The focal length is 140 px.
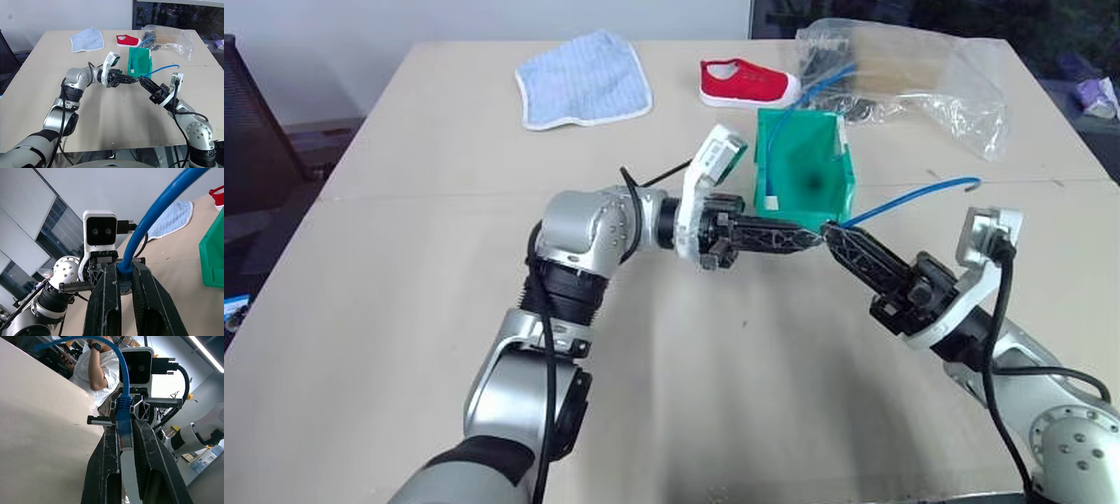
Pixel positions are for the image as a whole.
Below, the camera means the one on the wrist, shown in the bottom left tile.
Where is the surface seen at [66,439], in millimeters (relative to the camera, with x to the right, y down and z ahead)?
(-96, 40, 292)

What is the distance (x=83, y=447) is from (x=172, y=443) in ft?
0.748

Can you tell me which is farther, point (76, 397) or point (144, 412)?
point (76, 397)

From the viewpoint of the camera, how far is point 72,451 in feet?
0.904

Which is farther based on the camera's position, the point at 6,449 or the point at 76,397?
the point at 76,397

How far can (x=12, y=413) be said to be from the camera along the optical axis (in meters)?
0.247

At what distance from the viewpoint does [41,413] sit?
304mm

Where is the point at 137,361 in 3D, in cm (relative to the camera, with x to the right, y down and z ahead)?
(3.1, -7.3, 16.9)

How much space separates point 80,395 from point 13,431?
1.189 ft

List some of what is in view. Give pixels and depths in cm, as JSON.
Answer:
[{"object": "seated person", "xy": [100, 369], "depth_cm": 89.3}]

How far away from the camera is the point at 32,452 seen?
212mm

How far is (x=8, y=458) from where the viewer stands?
0.596 ft

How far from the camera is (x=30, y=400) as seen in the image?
1.030 ft

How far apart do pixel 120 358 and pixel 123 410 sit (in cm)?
5.2

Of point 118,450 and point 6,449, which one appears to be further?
point 6,449

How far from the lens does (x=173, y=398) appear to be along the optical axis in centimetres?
16.2

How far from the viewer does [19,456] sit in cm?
19.4

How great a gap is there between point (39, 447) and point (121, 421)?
18.8 cm
